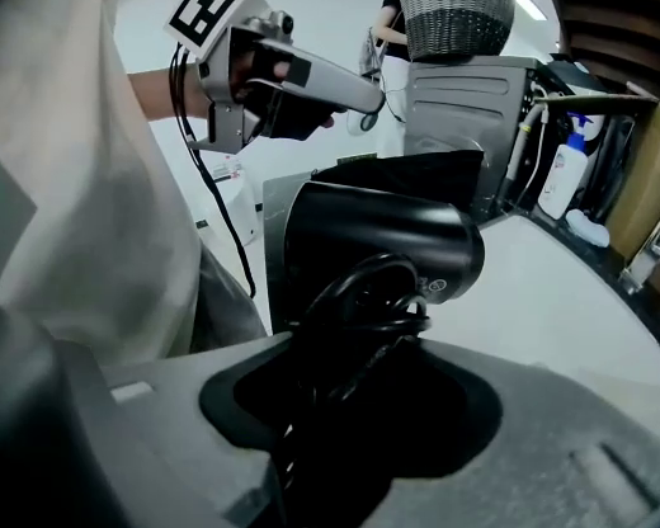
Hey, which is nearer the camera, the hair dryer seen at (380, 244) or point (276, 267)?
The hair dryer seen at (380, 244), it seems.
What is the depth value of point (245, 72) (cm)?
Its depth is about 10.1 cm.
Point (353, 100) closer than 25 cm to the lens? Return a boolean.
True
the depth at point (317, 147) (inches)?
Somewhere near 68.6 in.
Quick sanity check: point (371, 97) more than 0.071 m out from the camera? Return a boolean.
True
